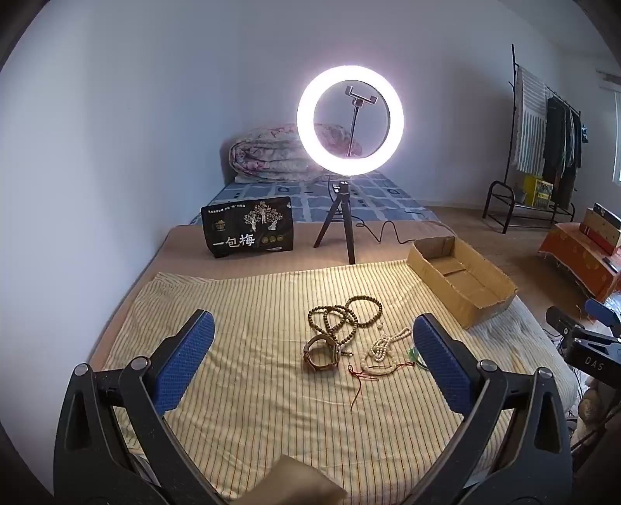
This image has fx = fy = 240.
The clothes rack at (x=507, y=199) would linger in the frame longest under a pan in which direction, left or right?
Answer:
right
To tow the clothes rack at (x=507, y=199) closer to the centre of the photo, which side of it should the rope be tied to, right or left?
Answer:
left
